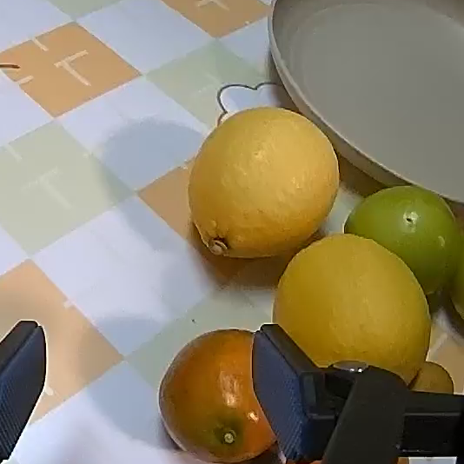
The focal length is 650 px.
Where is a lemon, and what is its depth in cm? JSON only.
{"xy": [263, 178], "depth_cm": 23.2}
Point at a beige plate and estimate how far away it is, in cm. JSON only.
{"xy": [418, 83], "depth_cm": 35.0}
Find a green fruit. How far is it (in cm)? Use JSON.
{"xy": [403, 217], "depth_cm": 24.1}
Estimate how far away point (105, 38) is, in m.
0.343
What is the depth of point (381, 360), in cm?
19.1
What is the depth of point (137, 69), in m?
0.331
